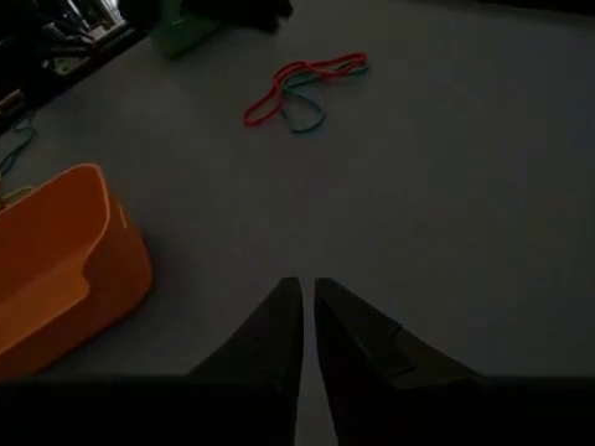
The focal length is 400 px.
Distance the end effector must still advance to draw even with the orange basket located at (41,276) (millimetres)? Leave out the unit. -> 174
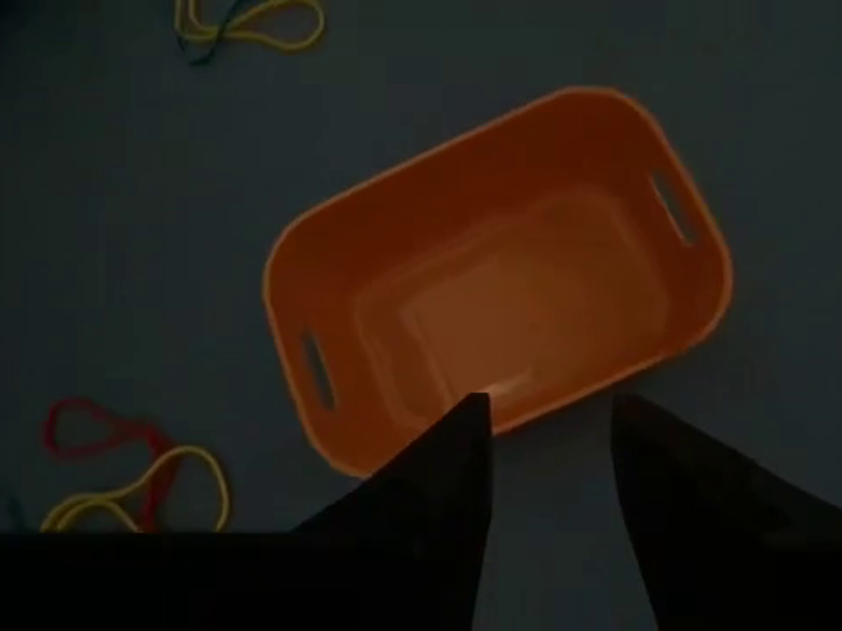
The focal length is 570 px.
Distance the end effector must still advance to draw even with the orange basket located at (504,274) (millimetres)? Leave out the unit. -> 151
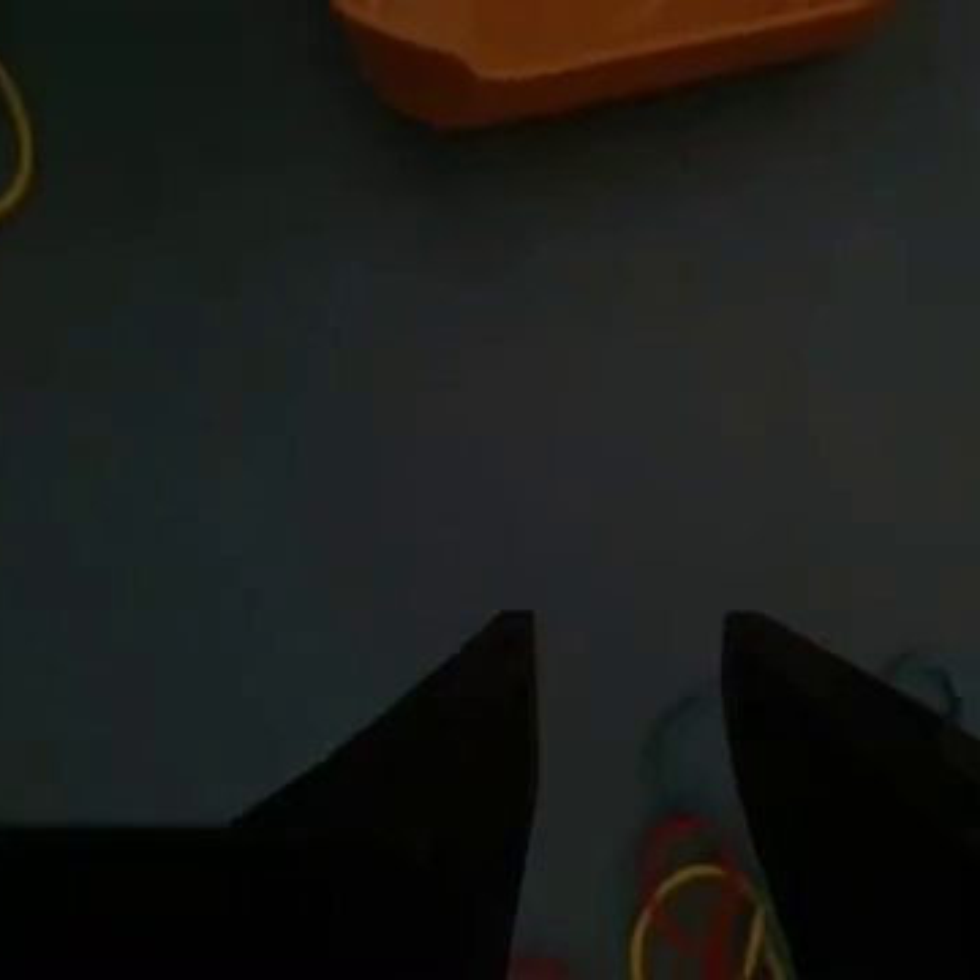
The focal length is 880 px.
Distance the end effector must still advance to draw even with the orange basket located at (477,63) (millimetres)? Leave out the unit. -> 100
